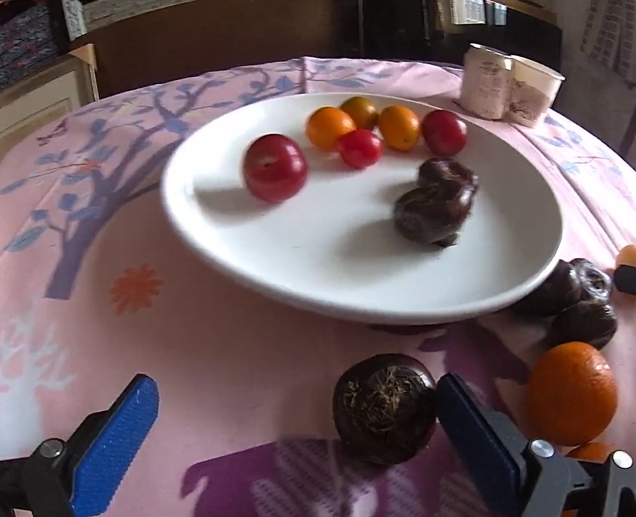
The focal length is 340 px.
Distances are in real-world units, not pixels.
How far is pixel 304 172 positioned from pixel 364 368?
0.123 metres

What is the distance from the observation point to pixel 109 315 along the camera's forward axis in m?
0.155

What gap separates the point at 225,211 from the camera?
0.196 meters

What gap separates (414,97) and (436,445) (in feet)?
1.308

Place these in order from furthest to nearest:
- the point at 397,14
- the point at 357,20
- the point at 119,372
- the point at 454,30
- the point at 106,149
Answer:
1. the point at 397,14
2. the point at 454,30
3. the point at 357,20
4. the point at 106,149
5. the point at 119,372

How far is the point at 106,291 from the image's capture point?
16.6 centimetres

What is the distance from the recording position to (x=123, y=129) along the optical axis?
12.75 inches

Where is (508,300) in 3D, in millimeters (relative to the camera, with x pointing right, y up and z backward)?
(75, -15, -117)

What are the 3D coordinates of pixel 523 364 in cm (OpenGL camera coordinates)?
(10.3, -5.0, -13.9)

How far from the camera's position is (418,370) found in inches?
4.37

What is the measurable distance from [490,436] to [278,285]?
8.5 cm

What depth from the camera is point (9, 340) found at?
0.438ft

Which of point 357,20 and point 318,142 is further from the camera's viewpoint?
point 357,20

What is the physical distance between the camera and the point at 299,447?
4.52 inches

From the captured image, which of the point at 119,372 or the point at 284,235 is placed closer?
the point at 119,372

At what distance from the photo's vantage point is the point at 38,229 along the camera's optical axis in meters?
0.205

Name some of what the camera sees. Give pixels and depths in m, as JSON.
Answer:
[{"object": "smooth white plate", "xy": [354, 274], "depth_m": 0.165}]

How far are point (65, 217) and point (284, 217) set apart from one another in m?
0.183
